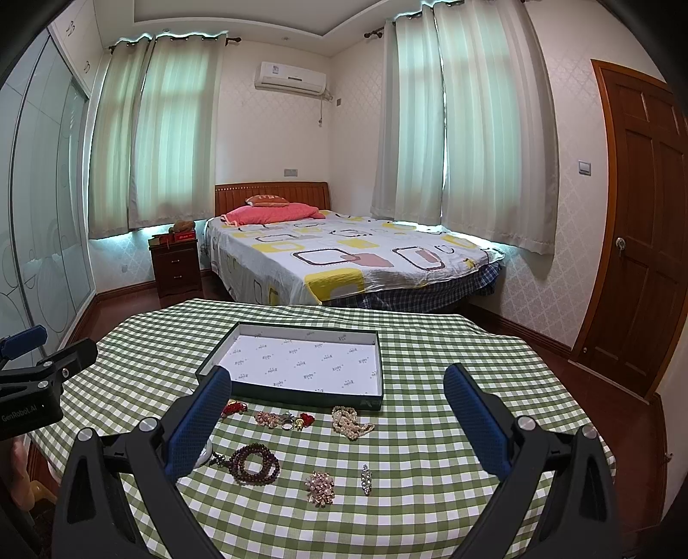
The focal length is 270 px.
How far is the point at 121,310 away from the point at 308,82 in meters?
3.123

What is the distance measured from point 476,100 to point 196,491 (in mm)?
2272

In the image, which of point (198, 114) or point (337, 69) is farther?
point (337, 69)

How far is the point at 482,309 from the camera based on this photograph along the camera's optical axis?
69.27 inches

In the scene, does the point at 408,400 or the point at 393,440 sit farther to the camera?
the point at 408,400

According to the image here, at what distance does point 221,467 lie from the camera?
0.280 metres

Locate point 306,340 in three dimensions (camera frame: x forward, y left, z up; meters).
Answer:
(0.598, 0.064, -0.104)

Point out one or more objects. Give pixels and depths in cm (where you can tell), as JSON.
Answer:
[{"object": "dark bead bracelet", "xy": [254, 464]}, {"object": "pearl strand", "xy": [351, 422]}, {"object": "crystal brooch", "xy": [320, 488], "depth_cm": 26.2}, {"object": "wooden door", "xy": [640, 231]}, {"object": "shallow dark box", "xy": [292, 398], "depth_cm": 40.4}, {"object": "small clip", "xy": [366, 478], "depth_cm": 27.7}]

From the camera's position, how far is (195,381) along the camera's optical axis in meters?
0.442

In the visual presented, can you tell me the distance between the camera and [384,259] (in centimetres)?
109.7

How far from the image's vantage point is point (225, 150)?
2.290m

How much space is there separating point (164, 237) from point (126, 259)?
58.9cm

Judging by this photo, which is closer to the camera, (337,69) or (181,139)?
(181,139)

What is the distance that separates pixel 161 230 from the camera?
83.83 inches

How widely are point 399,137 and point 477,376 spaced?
6.872 feet

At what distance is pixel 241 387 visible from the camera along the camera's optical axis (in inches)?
16.00

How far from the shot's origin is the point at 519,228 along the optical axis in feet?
4.479

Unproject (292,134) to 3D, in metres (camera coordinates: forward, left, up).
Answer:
(2.646, 0.495, 1.887)
